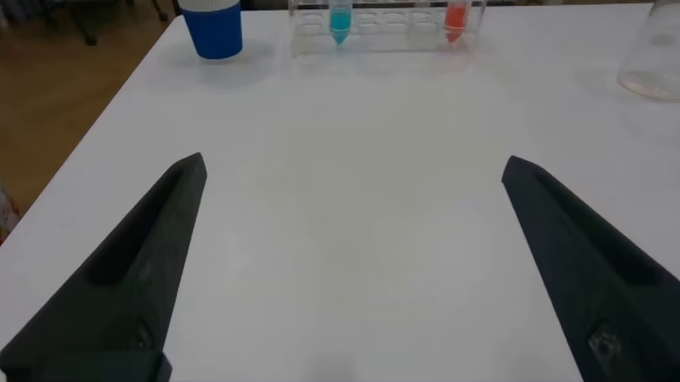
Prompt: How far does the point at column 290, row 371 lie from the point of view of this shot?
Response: Estimated at 0.218 m.

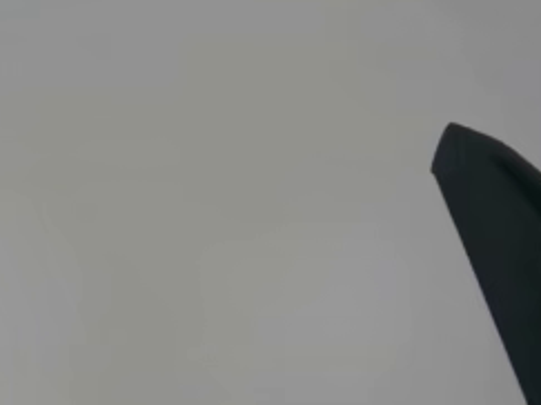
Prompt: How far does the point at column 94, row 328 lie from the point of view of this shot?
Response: Estimated at 0.262 m.

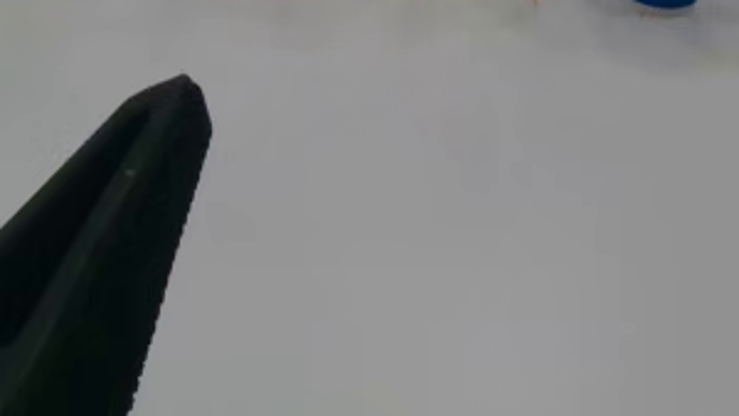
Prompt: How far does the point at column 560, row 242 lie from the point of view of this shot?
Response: Estimated at 0.367 m.

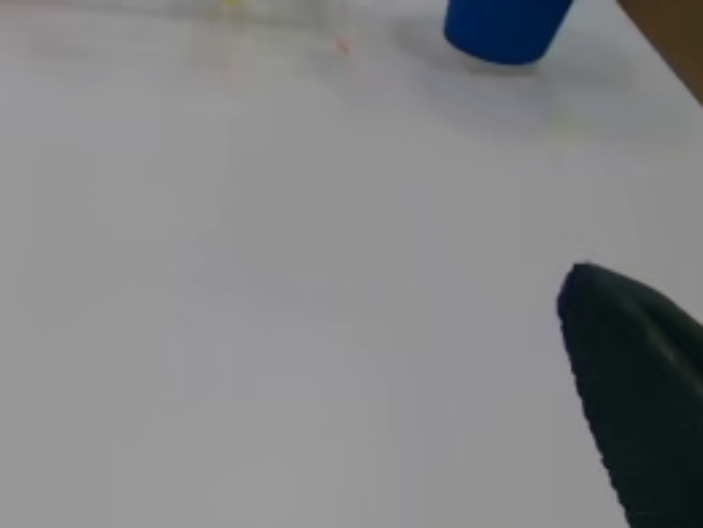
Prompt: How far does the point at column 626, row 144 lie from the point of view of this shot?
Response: Estimated at 0.492 m.

